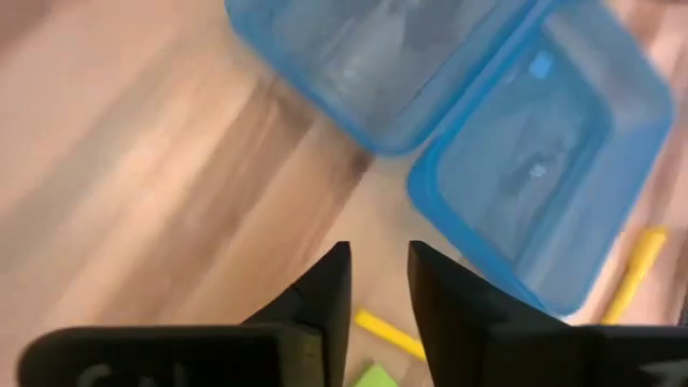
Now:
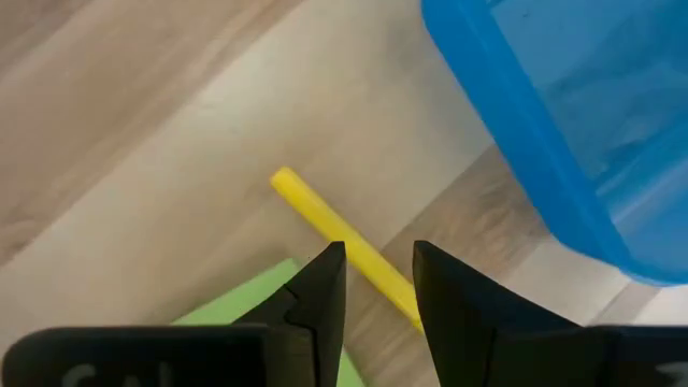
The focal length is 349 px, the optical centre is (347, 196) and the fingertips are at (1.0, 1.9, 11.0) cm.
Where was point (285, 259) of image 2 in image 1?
[373, 363]
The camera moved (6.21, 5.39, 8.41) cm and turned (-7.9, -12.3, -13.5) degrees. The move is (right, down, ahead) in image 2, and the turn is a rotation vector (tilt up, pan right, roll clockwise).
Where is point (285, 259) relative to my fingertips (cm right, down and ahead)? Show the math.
In image 1: (373, 363)
Lens distortion: small
With the camera's turn undone = (373, 363) rotated by (7.9, 12.3, 13.5) degrees = (413, 321)
Shift in x = 413 - 285 = 128 px
Pixels from centre = 413 - 347 = 66 px
Depth = (focal length * move right - pixels from centre * move ahead) / shift = (349 * 6.21 - 66 * 8.41) / 128 = (2167.29 - 555.06) / 128 = 1612.23 / 128 = 12.6 cm
Right of the camera = (x - centre x) * depth / focal length = (285 - 347) * 12.6 / 349 = -2.2 cm
Down from the camera = (y - centre y) * depth / focal length = (259 - 196) * 12.6 / 349 = 2.3 cm
From the fingertips = (right, down, depth) - fingertips = (-2.2, 2.3, 12.6) - (1.0, 1.9, 11.0) = (-3.2, 0.4, 1.6) cm
Between the fingers? maybe
